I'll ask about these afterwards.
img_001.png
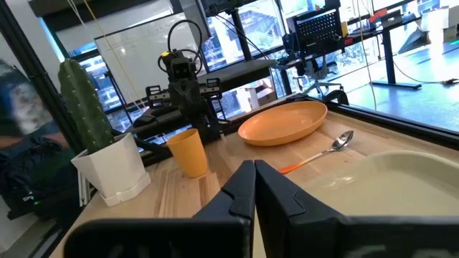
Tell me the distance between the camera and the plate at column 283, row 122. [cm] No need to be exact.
70 centimetres
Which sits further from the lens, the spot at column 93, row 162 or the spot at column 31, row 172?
the spot at column 31, row 172
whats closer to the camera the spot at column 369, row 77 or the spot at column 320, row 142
the spot at column 320, row 142
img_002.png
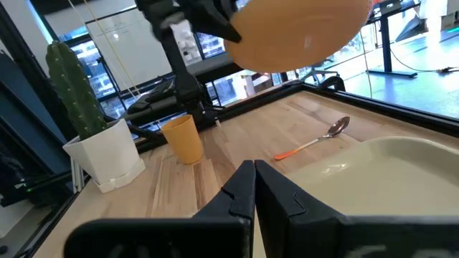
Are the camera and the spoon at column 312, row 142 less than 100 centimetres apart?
yep
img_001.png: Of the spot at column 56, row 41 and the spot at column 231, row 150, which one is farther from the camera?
the spot at column 56, row 41
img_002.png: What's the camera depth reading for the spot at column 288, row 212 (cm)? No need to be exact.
6 centimetres
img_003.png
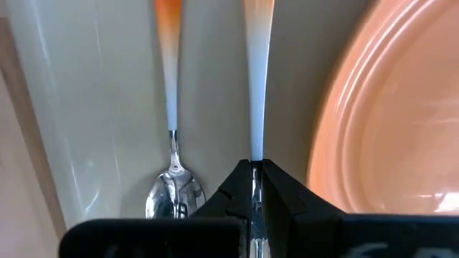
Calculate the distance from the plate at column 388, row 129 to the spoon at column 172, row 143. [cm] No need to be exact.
12 centimetres
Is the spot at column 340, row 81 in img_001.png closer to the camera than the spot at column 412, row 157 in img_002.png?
nope
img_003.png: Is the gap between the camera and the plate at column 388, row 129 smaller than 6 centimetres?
nope
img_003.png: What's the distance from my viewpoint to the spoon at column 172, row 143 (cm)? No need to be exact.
13 centimetres
